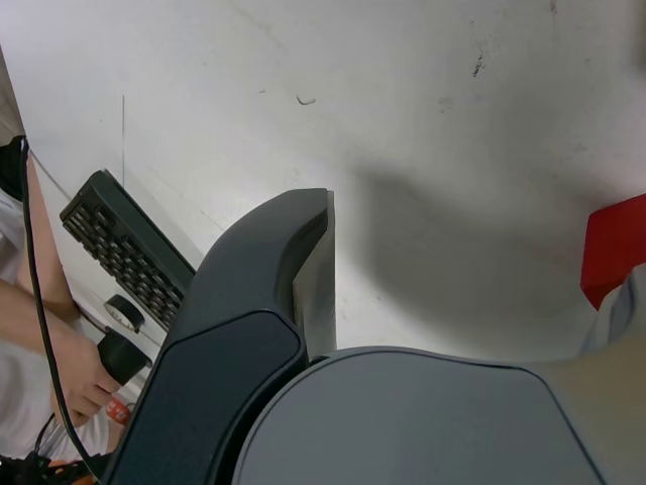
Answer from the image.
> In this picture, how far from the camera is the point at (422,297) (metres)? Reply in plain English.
The point at (422,297) appears at a camera distance of 0.183 m.
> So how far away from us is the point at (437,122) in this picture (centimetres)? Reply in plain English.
The camera is separated from the point at (437,122) by 12.5 cm.
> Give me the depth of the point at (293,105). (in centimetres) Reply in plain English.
The camera sees the point at (293,105) at a depth of 14.6 cm.
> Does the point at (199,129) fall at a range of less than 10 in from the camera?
yep
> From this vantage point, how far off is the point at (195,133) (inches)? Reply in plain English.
The point at (195,133) sits 7.1 in from the camera.
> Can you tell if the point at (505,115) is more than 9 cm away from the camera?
yep
